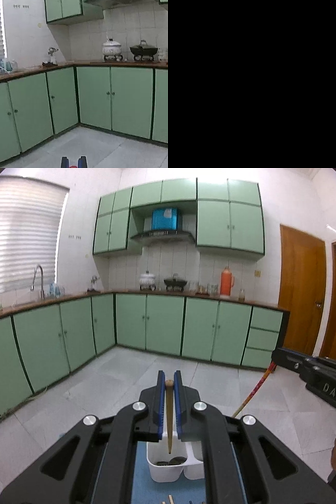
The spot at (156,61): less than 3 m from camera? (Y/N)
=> Y
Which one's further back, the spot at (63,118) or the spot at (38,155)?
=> That would be the spot at (63,118).
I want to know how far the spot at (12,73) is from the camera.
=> The depth is 1.72 m.
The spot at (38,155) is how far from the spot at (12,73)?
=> It's about 0.84 m.
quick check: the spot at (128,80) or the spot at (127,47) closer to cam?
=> Looks like the spot at (128,80).
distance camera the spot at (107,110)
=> The camera is 2.03 m from the spot at (107,110).
